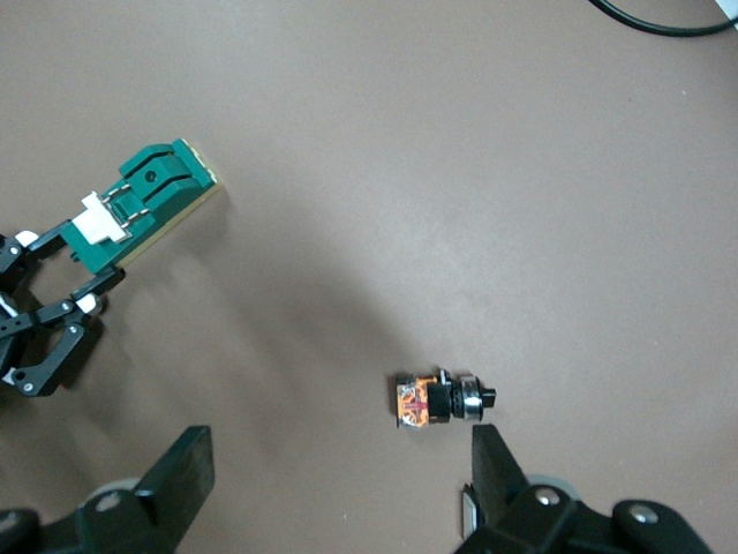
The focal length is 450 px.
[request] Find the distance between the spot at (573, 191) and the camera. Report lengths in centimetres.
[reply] About 36.1 cm.
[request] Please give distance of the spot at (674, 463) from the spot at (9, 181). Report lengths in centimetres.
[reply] Approximately 60.3 cm.
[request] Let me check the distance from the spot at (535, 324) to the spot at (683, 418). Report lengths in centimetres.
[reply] Around 14.5 cm.
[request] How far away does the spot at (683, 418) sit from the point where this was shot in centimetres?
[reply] Its depth is about 36.4 cm.
